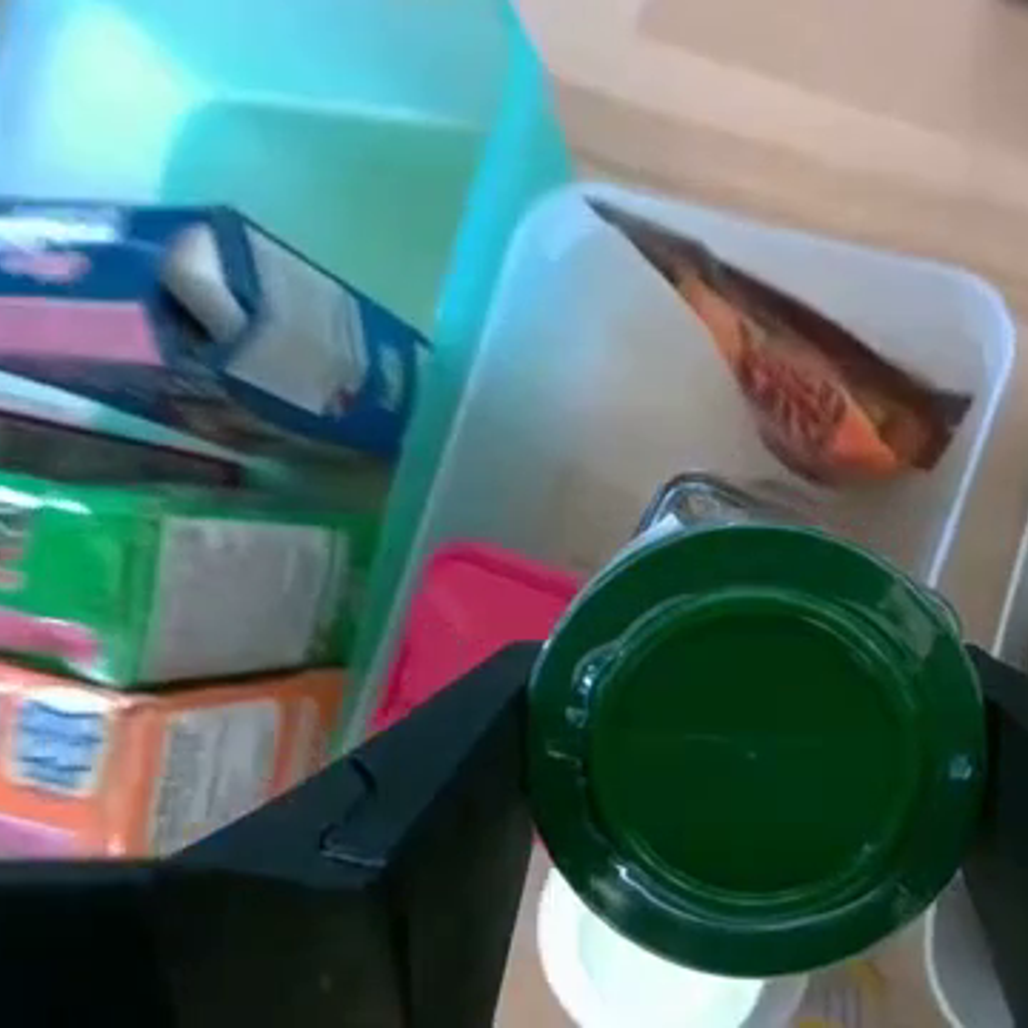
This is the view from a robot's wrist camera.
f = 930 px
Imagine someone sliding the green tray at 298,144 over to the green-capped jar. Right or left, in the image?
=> Right.
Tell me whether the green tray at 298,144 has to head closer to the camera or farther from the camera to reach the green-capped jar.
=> Closer.
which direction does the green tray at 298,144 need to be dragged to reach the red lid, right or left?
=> Right.
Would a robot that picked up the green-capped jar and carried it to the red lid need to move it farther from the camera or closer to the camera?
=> Farther.
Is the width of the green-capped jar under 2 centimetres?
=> No.
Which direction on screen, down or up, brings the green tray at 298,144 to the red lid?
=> Down.
